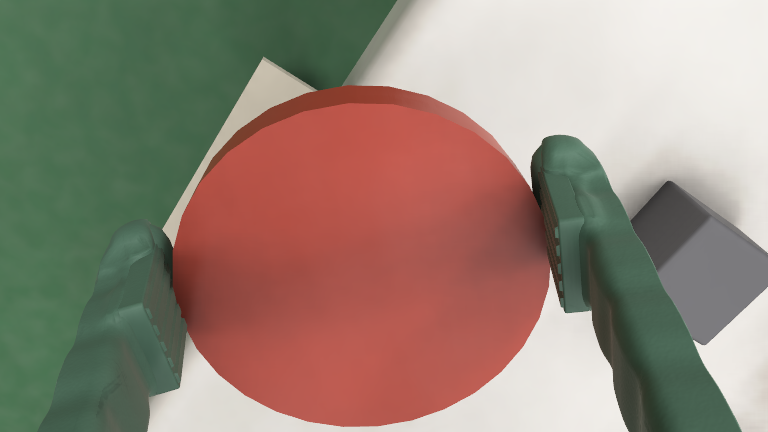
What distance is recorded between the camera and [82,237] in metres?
1.133

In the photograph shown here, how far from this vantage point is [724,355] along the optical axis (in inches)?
13.79

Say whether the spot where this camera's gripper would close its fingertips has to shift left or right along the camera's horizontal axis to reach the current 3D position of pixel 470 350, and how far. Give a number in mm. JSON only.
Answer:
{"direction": "right", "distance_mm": 32}

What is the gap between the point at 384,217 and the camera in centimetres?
16.0

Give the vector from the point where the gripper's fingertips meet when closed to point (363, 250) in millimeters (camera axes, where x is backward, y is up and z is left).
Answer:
(13, -4, -2)

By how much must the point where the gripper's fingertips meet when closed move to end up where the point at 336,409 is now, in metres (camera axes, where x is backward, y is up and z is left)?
(-0.011, -0.053, 0.006)

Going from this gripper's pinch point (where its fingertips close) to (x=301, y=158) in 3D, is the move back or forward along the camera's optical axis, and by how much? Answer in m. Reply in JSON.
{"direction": "back", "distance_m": 0.025}

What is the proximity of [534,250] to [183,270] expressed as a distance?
0.300 feet

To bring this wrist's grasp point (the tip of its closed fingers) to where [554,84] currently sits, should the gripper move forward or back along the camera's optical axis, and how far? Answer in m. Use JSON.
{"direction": "forward", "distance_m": 0.098}

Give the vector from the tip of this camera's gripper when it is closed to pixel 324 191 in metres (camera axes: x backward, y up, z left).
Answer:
(0.021, 0.011, 0.007)

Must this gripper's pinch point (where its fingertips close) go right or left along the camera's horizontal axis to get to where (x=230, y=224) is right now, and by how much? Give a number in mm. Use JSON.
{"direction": "left", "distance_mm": 31}

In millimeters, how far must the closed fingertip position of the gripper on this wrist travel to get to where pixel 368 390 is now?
47

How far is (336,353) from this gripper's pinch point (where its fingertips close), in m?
0.035

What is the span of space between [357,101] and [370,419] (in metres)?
0.097

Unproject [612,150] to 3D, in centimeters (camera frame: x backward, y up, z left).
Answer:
(-29.1, 3.0, -10.5)

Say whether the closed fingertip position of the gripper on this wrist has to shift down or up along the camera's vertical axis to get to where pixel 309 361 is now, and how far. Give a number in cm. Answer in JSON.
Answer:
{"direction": "down", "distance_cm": 3.6}

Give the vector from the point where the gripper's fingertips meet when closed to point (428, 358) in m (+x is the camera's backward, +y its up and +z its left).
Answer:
(-0.004, -0.036, -0.020)

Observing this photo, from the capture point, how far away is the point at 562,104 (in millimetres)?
279

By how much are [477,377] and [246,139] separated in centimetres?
9.5

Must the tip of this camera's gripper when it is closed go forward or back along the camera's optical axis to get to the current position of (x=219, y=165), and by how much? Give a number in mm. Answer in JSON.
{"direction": "back", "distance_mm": 25}
